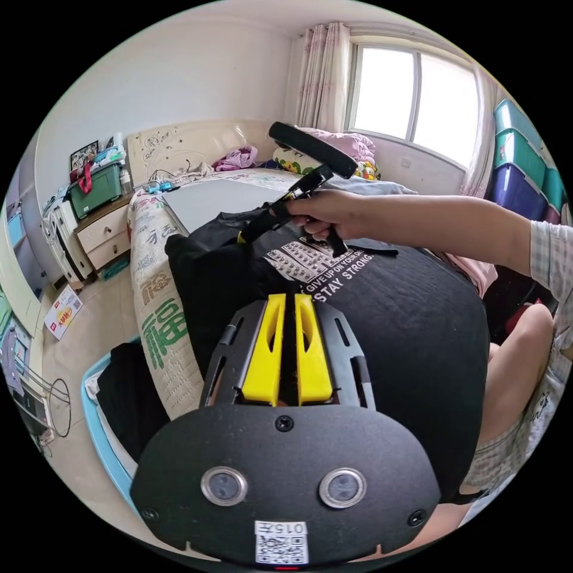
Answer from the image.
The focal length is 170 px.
The image puts the spot at pixel (245, 332) at a depth of 3 inches.
In camera coordinates, the spot at pixel (221, 195) has a depth of 26 inches.
The spot at pixel (141, 286) is farther from the camera than the spot at pixel (265, 379) by 8 inches.
The camera sees the spot at pixel (370, 190) at a depth of 20 inches.
The spot at pixel (154, 378) has a depth from the camera of 7 inches.
The spot at pixel (324, 298) is at a depth of 10 inches.
As the crow flies, the spot at pixel (221, 195) to the spot at pixel (154, 378) is 29 inches.
